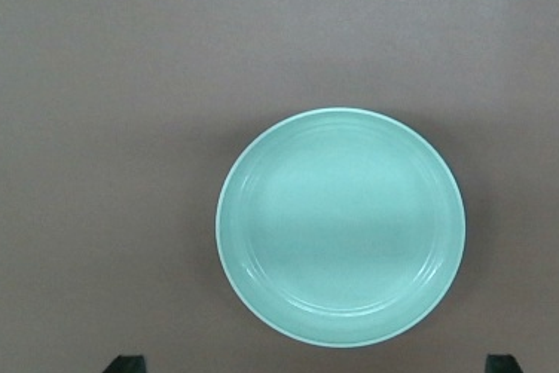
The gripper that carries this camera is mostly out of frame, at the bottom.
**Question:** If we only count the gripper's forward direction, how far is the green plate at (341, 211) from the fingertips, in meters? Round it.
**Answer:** Around 0.31 meters to go.

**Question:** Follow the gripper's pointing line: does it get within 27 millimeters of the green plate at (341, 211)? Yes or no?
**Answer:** Yes.

